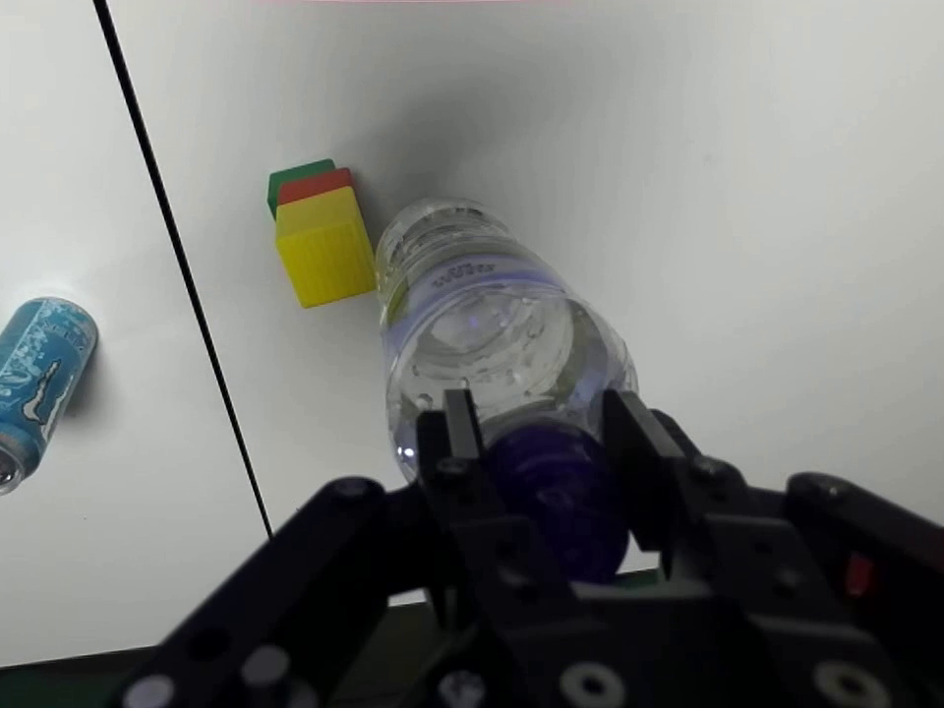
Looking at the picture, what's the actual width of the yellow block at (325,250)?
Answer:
Just about 5.1cm.
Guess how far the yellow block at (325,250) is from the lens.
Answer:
Estimated at 39.1cm.
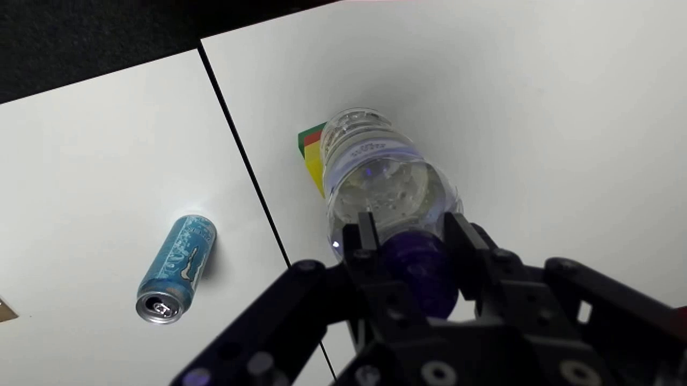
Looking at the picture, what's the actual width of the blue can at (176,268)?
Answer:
Just about 6.2cm.
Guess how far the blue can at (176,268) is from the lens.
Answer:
Estimated at 46.2cm.
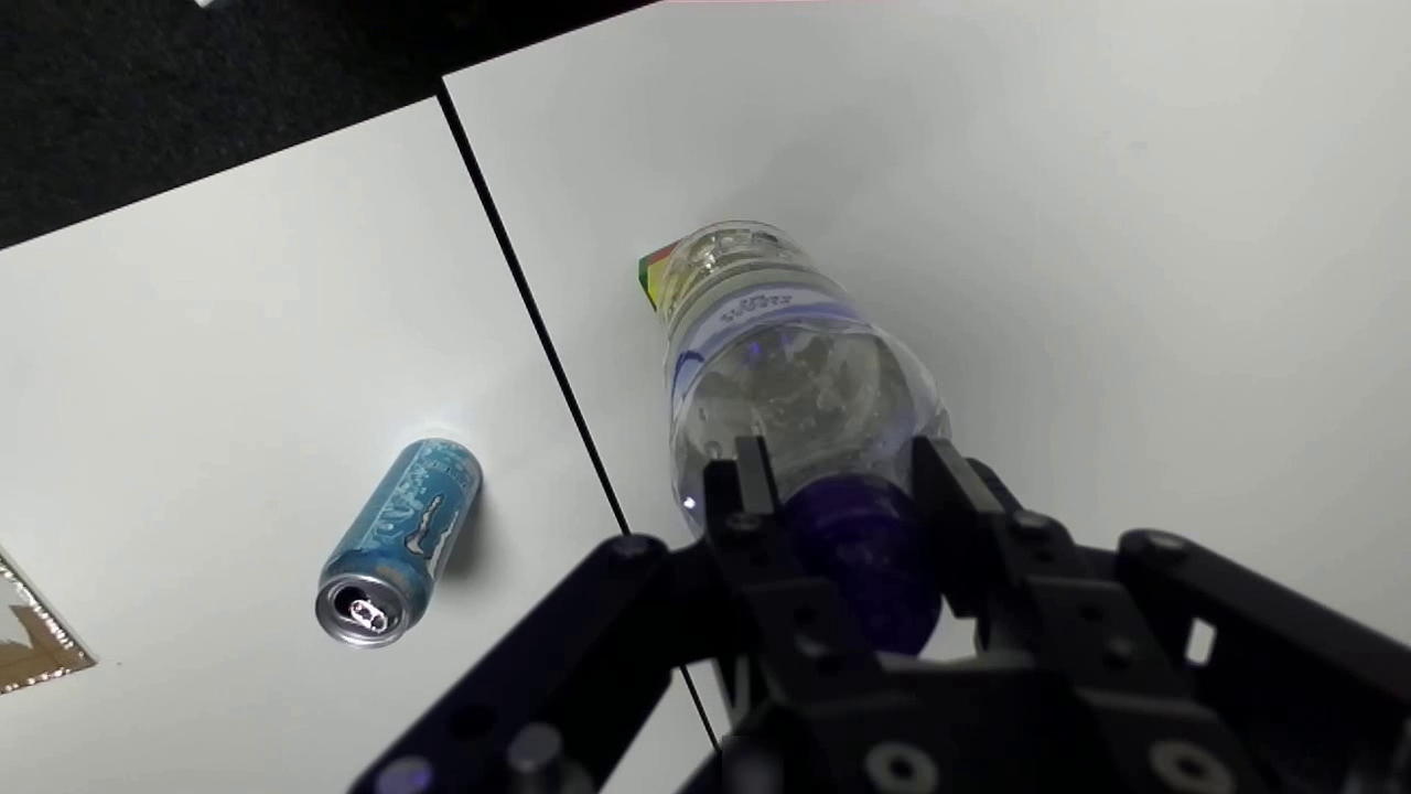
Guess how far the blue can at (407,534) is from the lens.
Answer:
Estimated at 46.7cm.
